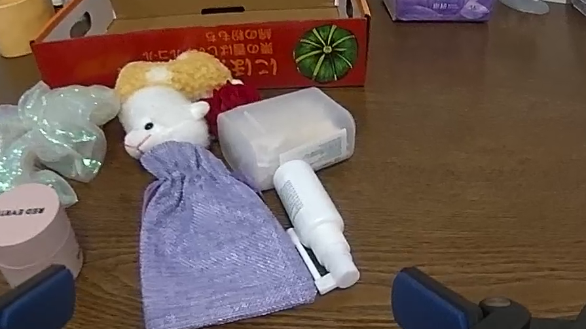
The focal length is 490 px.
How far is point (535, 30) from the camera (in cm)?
55.3
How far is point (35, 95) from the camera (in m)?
0.390
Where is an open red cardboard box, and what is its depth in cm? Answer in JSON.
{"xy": [202, 50], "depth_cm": 44.5}
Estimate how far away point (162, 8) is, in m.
0.657
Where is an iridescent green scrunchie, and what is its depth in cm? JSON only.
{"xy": [52, 135], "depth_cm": 35.3}
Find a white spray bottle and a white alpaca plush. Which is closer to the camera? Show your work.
White spray bottle: pixel (313, 214), depth ≈ 28.7 cm
White alpaca plush: pixel (163, 122), depth ≈ 35.1 cm
Depths: 28.7 < 35.1
Closer: white spray bottle
